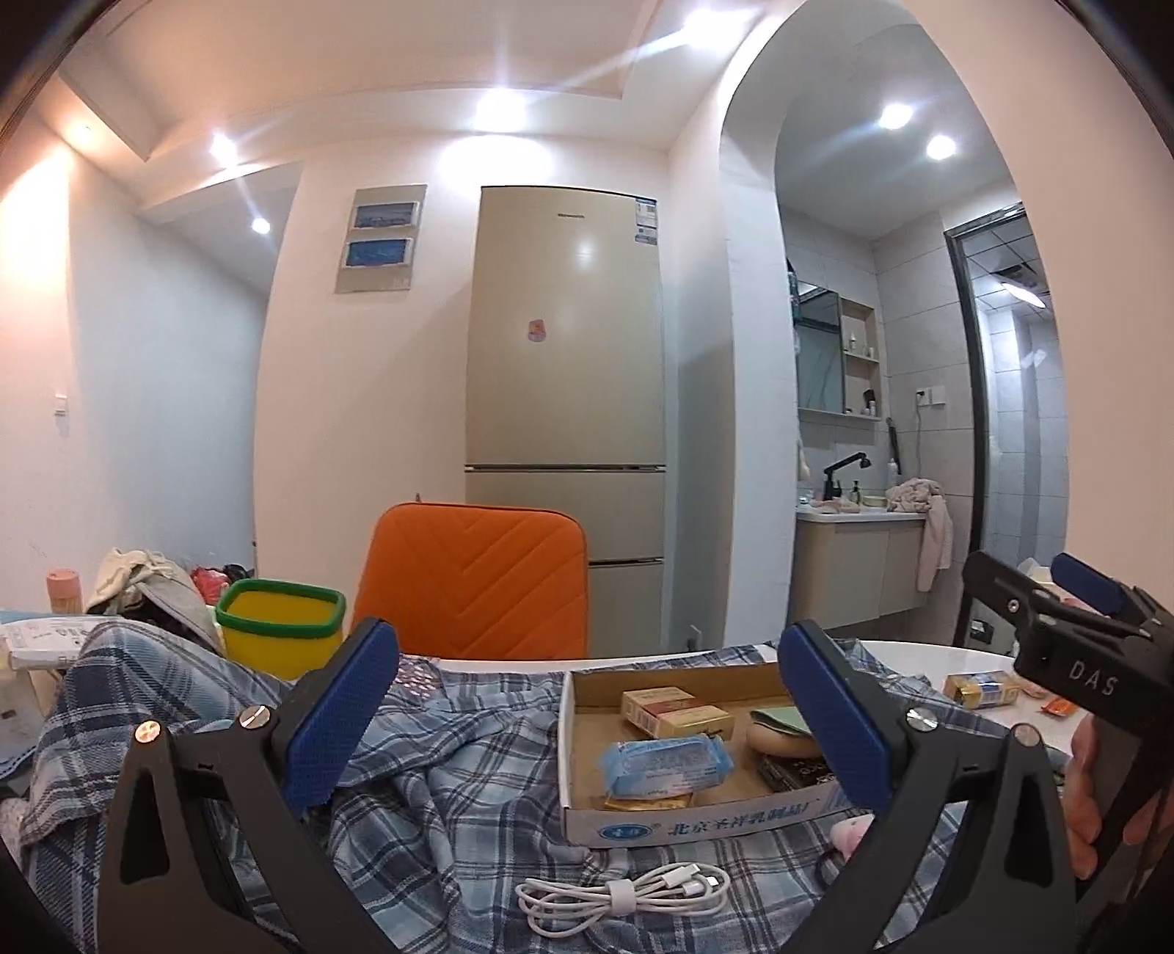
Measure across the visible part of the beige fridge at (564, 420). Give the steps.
Physical size ≈ 51.5 cm
Opposite edges: (466, 419), (665, 422)
Apparent size = √((665 − 466)² + (422 − 419)²) = 199 px
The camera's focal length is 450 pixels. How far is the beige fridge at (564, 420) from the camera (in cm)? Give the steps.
Distance from the camera = focal length × physical size ÷ apparent size = 450 × 51.5 ÷ 199 = 116.5 cm
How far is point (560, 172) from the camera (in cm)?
157.8
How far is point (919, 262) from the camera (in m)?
1.58
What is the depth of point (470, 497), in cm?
109.7
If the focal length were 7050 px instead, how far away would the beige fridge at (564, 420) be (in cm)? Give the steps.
Distance from the camera = focal length × physical size ÷ apparent size = 7050 × 51.5 ÷ 199 = 1824.5 cm
